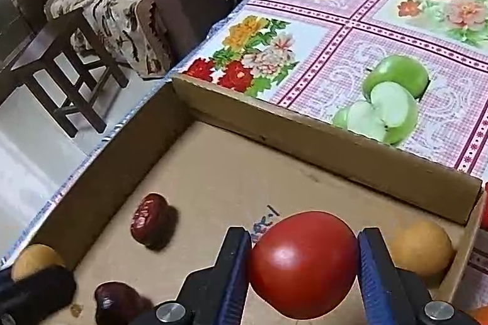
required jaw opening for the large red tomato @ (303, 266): 31mm
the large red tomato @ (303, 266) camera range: 105mm
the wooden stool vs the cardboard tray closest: the cardboard tray
